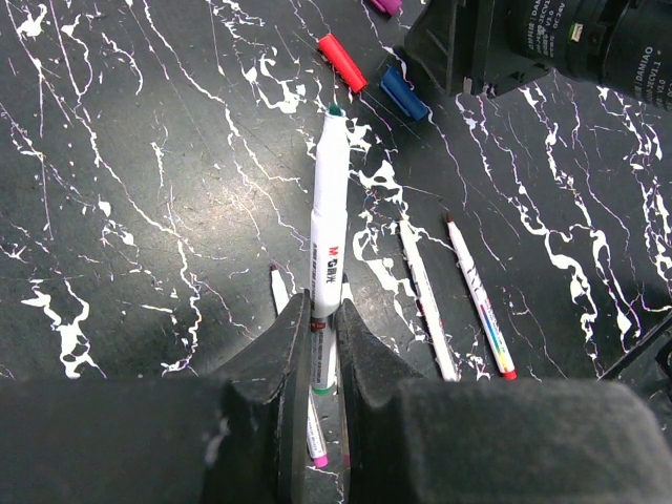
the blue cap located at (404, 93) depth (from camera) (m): 0.29
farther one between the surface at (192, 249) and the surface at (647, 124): surface at (647, 124)
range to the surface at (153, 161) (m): 0.25
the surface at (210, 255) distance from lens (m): 0.25
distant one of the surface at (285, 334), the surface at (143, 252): surface at (143, 252)
